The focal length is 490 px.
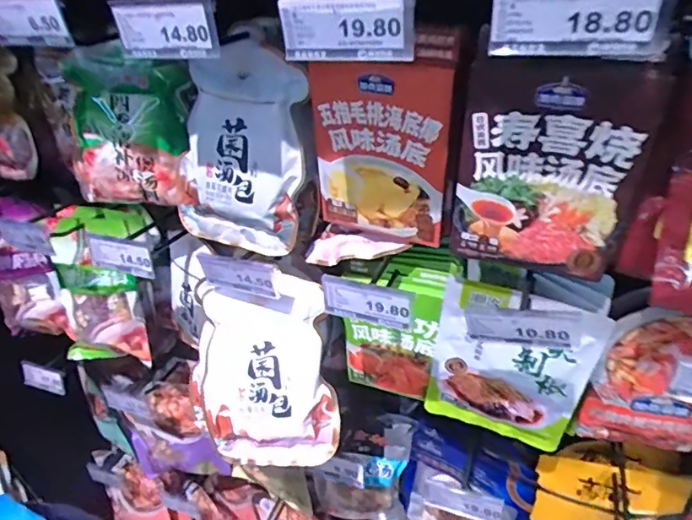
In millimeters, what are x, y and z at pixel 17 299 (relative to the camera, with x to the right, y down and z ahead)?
(-558, 67, 833)

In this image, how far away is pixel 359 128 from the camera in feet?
1.57

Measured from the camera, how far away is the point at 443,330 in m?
0.59

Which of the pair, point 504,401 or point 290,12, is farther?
point 504,401

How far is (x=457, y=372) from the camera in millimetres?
617

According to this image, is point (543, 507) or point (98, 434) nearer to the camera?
point (543, 507)

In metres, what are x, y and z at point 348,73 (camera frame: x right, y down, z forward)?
(0.003, -0.167, 0.439)

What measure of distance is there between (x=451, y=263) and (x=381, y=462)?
392mm

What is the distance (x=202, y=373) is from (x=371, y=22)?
46.6 centimetres

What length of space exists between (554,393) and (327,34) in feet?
1.52

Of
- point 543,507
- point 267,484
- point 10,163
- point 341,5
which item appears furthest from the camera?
point 267,484

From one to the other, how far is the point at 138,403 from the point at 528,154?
739 millimetres

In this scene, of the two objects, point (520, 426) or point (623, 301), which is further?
point (520, 426)

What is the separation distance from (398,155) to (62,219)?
560 millimetres

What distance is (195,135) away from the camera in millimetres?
557

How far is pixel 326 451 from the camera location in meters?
0.58

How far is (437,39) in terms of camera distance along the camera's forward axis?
41.6 centimetres

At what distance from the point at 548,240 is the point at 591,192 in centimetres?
5.8

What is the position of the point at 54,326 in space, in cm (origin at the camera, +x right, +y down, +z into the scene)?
(-50.9, 11.6, 85.7)

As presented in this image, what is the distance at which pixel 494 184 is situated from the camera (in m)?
0.43

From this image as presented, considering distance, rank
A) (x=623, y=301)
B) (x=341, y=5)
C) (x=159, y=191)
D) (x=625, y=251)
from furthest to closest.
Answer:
(x=159, y=191), (x=623, y=301), (x=625, y=251), (x=341, y=5)

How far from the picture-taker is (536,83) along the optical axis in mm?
372

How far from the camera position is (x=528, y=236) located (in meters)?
0.45
